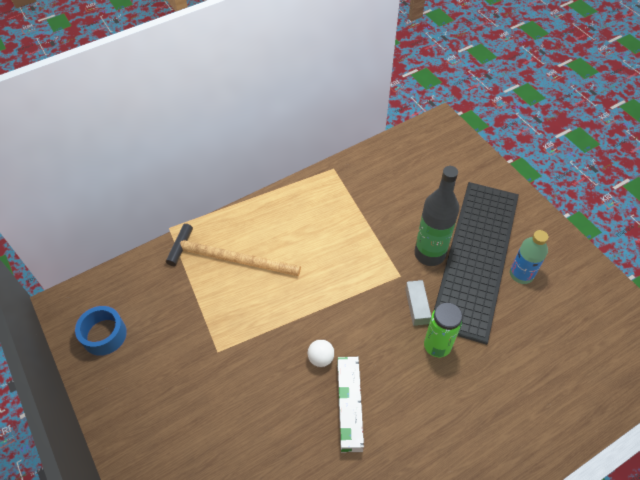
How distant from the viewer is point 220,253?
1.45 meters

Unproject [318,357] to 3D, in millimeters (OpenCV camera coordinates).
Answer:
(-3, 245, 1277)

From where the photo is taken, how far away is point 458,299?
4.560 ft

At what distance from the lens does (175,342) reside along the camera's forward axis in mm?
1353

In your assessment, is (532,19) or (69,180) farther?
(532,19)

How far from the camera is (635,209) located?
252.6 centimetres

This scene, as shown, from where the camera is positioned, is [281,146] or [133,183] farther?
[281,146]

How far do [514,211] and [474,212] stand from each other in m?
0.10

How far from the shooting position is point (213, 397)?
1.28m

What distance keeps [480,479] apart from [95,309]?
2.880 feet

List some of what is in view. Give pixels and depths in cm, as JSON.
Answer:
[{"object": "hammer", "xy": [224, 254], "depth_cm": 145.3}, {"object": "box", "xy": [350, 405], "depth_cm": 123.4}]

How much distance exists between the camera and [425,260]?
4.734 feet

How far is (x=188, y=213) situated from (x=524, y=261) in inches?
41.65

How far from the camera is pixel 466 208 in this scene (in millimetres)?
1530

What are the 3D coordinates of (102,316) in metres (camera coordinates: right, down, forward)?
(-0.487, 0.171, 1.370)

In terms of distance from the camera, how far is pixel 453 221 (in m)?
1.32

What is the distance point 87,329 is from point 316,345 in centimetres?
51.6

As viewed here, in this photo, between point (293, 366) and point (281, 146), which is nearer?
point (293, 366)
